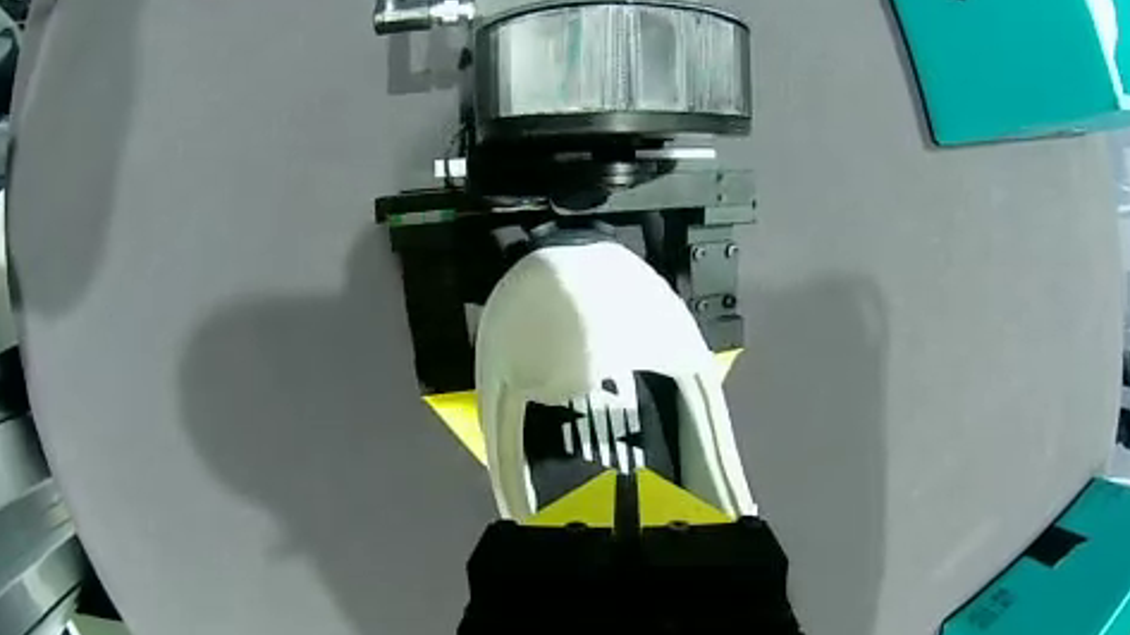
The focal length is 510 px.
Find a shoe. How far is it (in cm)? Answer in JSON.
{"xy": [598, 366], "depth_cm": 11.8}
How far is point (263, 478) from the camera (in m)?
0.191
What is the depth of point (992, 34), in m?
0.201
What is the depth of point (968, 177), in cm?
28.5
